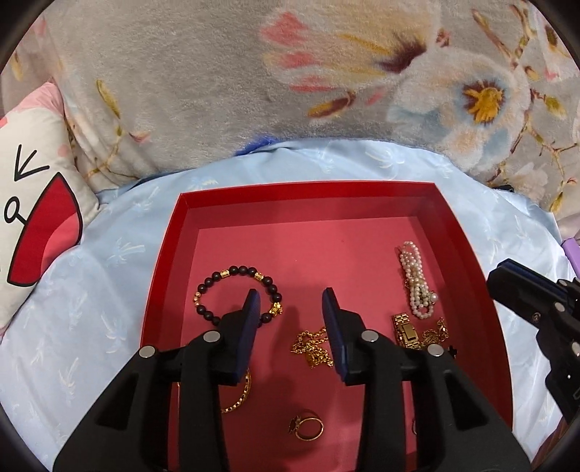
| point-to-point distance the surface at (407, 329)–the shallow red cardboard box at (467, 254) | 0.080 m |
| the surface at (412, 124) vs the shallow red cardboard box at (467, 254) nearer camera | the shallow red cardboard box at (467, 254) |
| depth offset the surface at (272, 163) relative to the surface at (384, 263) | 0.066 m |
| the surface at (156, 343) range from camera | 0.115 m |
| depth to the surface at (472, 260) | 0.134 m |
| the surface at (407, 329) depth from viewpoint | 0.141 m |
